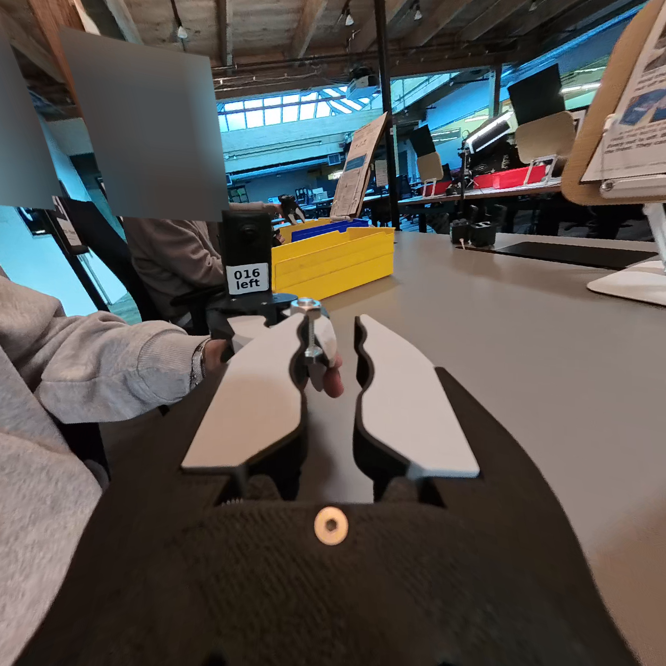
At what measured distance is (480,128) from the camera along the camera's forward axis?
195.7cm

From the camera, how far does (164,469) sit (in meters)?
0.063

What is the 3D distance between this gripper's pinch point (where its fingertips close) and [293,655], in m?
0.119

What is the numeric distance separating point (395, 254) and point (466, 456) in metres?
0.854

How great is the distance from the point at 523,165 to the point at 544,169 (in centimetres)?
58.2

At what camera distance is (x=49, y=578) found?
176 millimetres

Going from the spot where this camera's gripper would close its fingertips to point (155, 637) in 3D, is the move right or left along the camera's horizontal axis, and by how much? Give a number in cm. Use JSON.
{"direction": "left", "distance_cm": 2.4}

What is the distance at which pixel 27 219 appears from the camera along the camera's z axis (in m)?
3.419

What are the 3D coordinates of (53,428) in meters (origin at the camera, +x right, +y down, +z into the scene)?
(-0.258, 0.089, 0.258)

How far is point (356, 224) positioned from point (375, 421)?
3.422 feet

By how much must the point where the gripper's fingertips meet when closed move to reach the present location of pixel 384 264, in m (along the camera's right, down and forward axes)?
(0.118, -0.147, 0.488)

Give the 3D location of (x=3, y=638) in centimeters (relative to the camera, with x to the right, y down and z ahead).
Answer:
(-17.1, 15.9, 14.5)

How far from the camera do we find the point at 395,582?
44mm

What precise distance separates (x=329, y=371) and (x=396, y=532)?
0.147m

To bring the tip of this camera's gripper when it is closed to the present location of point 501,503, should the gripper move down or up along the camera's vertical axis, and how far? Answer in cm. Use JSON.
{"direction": "down", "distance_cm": 4.3}

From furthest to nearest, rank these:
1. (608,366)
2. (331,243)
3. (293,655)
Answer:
(331,243) > (608,366) > (293,655)

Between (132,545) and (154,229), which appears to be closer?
(132,545)

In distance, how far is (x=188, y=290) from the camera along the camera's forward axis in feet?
3.410

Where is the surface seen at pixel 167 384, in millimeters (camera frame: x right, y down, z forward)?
(-179, 55, 301)

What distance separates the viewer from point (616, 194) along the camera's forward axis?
33.3 centimetres

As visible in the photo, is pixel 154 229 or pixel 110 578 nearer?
pixel 110 578

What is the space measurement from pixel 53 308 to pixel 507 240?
92.3 centimetres

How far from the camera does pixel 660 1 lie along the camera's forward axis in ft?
1.046

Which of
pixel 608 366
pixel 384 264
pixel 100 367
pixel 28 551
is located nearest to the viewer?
pixel 28 551

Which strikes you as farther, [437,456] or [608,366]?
[608,366]

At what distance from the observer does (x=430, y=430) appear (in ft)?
0.240

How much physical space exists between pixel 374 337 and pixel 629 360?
0.314 m
